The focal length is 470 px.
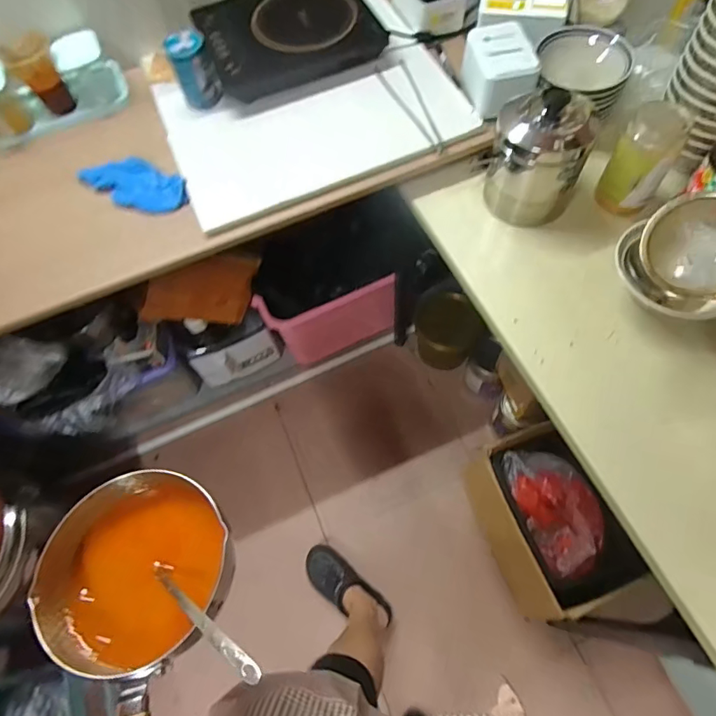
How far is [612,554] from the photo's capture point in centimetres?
100.1

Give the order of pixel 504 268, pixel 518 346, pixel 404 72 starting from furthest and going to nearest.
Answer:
pixel 404 72
pixel 504 268
pixel 518 346

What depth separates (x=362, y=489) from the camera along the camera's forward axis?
143.5cm

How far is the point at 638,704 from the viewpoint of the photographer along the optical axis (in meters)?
1.154

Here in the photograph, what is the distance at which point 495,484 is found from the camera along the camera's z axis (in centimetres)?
105.3

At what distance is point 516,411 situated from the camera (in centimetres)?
130.1

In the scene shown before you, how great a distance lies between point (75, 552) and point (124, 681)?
0.161 m

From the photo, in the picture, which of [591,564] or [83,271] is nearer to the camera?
[591,564]

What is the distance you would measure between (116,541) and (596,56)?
1113mm

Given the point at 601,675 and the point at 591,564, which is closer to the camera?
the point at 591,564

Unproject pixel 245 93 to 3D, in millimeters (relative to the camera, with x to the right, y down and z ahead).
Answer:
(-228, -536, 953)

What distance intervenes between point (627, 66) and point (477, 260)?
46.6cm

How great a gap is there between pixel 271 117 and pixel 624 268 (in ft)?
2.387

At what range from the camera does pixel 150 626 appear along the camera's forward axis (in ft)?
1.770

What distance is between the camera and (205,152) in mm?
908

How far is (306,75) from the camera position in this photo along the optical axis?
0.971 metres

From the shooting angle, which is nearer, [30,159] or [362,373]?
[30,159]

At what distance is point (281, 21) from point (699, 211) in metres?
0.856

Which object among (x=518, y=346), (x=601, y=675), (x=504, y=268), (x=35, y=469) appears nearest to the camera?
(x=518, y=346)

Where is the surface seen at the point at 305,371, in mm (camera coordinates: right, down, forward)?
(-183, 48, 1633)

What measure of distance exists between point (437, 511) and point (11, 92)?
1387 mm

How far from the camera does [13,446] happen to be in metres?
1.340

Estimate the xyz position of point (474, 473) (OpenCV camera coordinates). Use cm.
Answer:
(27.5, 27.2, 110.5)
